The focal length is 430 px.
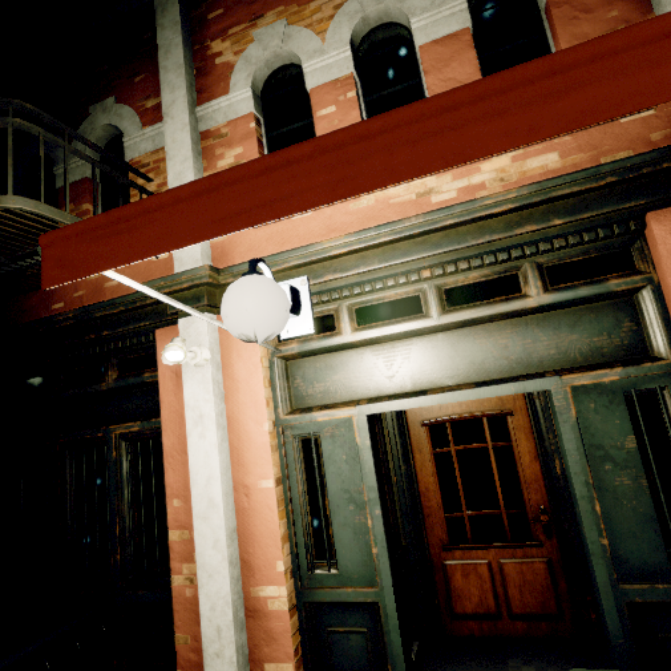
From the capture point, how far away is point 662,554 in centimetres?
271

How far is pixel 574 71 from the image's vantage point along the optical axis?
1.14 meters

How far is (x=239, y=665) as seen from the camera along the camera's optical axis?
3246mm

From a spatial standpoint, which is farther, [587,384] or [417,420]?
[417,420]

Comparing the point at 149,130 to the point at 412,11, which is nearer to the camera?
the point at 412,11

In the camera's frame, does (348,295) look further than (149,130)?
No

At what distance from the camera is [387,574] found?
3.17m

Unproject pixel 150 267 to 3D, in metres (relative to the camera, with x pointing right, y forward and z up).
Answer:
(-1.78, 4.09, 0.66)

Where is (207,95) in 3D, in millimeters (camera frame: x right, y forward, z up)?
(-1249, 4084, 2361)

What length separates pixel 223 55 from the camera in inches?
160

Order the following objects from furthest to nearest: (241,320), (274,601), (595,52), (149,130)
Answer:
(149,130), (274,601), (241,320), (595,52)

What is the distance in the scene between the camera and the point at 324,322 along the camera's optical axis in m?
3.63

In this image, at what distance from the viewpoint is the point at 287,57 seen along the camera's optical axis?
154 inches

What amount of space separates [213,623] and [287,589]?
61 cm

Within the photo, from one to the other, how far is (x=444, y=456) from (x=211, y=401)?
2.32m

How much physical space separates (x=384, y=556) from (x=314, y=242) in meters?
2.49

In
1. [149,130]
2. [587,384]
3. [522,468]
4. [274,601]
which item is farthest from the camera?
[149,130]

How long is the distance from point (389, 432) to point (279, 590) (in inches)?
65.3

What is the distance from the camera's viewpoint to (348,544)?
3.37 metres

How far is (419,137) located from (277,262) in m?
2.28

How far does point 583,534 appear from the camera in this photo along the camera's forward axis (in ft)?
9.43

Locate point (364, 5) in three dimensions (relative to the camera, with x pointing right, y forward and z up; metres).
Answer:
(0.25, 3.57, 2.86)

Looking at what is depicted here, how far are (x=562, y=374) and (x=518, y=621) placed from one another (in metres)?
2.46
